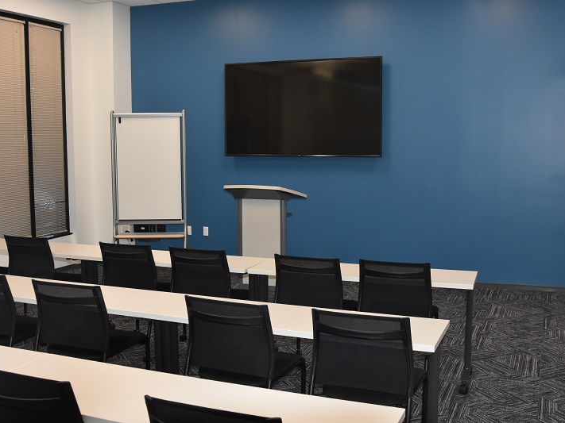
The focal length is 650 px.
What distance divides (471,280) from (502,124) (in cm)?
333

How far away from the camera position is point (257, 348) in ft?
10.4

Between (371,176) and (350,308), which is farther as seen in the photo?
(371,176)

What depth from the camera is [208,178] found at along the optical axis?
8.42 m

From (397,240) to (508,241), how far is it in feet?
4.02

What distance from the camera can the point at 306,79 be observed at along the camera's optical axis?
7.71m

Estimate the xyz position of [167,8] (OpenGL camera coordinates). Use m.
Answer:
(-1.51, 2.67, -8.45)

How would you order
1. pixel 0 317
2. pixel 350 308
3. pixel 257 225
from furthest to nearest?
pixel 257 225
pixel 350 308
pixel 0 317

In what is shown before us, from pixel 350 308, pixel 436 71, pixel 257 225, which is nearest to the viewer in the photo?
pixel 350 308

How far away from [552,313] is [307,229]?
2994mm

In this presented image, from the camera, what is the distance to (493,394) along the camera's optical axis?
4211 millimetres

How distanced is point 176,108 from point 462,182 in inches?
148

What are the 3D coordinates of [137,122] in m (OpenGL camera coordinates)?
(-1.79, 1.10, -7.96)

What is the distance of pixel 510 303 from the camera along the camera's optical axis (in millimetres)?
6614

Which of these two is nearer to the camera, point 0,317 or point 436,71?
point 0,317

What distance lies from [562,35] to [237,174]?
13.2 ft

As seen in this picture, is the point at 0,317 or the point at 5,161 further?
the point at 5,161

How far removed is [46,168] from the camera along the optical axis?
26.4 feet

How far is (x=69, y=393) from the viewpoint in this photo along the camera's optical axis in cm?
214

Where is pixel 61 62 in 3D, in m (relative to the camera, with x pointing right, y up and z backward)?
(-2.82, 1.91, -8.22)

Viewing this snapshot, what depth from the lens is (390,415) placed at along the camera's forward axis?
2.24m

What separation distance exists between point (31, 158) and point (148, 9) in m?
2.52

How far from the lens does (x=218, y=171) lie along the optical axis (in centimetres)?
836
